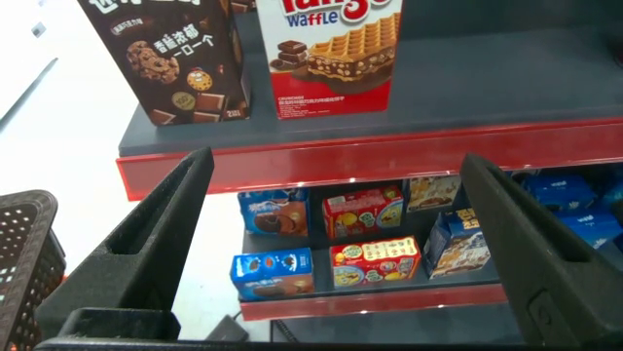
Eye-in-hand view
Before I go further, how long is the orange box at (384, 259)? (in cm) That's around 14.6 centimeters.
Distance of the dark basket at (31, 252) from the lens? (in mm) Maybe 288 millimeters.
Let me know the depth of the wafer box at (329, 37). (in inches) About 8.8 inches.
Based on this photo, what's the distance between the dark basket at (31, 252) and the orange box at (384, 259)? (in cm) Approximately 44.8 centimeters.
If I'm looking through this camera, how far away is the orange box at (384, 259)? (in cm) About 52.2 centimeters.
